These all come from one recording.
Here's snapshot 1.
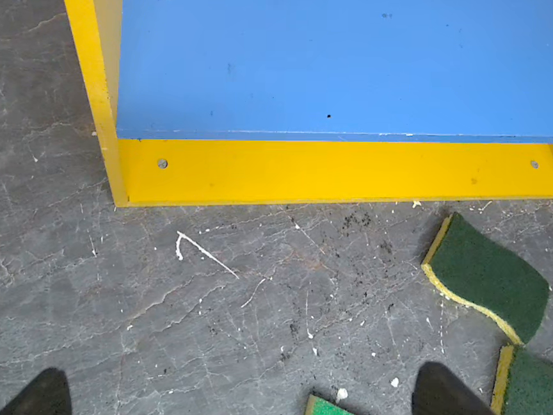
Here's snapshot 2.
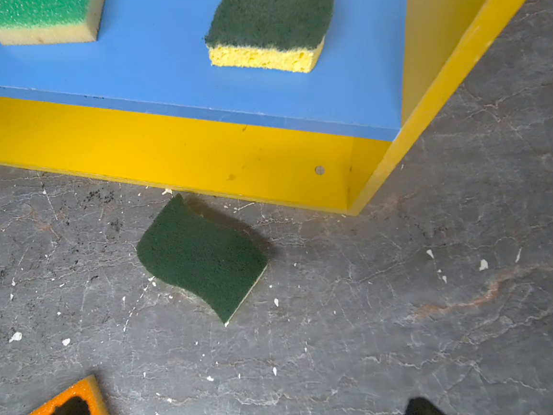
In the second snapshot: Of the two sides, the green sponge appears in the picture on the left.
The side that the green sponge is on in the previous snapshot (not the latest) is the right.
